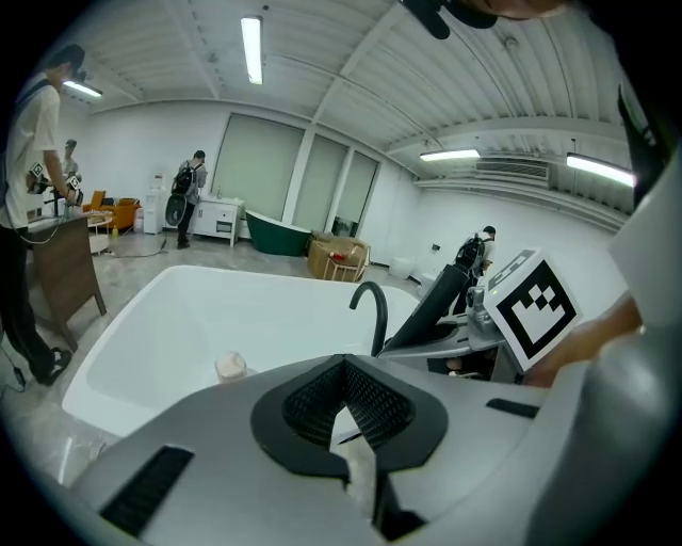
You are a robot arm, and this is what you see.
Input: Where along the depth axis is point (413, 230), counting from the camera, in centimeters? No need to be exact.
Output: 421 centimeters
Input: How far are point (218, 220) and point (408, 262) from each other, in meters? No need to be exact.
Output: 4.11 meters
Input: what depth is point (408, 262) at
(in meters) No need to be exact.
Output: 3.82 meters
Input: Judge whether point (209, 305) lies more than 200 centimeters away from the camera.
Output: Nope
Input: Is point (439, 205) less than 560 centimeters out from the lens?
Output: Yep
